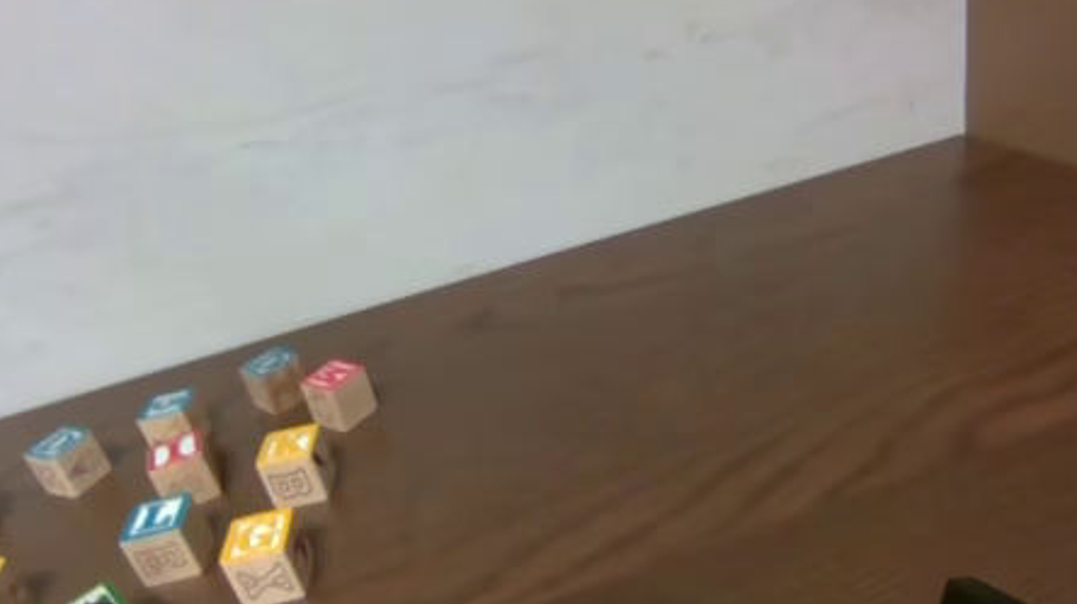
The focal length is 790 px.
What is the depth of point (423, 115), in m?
0.566
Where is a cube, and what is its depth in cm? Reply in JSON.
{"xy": [66, 457], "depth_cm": 46.2}
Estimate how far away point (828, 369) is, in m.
0.425
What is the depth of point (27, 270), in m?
0.548
